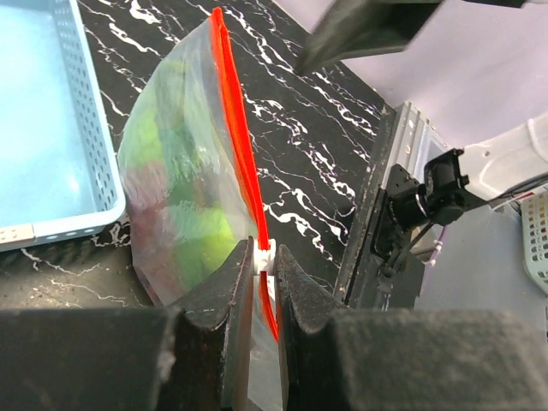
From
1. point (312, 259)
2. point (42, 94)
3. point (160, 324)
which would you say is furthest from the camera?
point (312, 259)

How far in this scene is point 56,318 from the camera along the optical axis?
0.108ft

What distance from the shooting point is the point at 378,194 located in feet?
1.85

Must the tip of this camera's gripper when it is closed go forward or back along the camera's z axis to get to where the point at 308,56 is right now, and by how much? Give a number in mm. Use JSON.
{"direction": "back", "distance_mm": 41}

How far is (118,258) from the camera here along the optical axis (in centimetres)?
32.9

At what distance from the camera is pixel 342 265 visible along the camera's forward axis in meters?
0.48

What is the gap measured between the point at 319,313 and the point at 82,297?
0.30m

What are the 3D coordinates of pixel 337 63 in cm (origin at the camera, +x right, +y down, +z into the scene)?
(13.5, -27.8, 64.5)

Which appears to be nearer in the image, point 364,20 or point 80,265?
point 364,20

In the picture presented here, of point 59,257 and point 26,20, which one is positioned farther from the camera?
point 26,20

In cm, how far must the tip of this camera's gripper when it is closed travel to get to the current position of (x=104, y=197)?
20.9

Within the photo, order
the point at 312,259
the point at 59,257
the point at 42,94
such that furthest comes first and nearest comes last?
the point at 312,259 → the point at 42,94 → the point at 59,257

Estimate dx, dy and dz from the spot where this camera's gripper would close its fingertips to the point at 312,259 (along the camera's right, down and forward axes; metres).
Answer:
(0.062, 0.050, 0.302)

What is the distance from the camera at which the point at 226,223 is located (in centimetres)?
16.2

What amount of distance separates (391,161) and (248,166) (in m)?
0.55

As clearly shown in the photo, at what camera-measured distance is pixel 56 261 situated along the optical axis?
0.30 meters

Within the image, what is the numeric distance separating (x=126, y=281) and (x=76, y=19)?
0.25 m

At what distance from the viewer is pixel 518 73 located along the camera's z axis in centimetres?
59.7

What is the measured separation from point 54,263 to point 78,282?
0.03m

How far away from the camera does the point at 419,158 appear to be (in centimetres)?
67.2

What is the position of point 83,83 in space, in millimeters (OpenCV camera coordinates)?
(-174, -117, 314)

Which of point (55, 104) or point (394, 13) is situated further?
point (55, 104)

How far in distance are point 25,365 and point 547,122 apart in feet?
1.59

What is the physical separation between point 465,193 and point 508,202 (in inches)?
18.85

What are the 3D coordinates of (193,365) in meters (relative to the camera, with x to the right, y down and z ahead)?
(-0.010, 0.021, 0.045)

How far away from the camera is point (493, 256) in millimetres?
692

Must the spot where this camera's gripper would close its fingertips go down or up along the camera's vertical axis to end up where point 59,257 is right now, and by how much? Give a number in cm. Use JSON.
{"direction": "down", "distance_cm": 2.7}
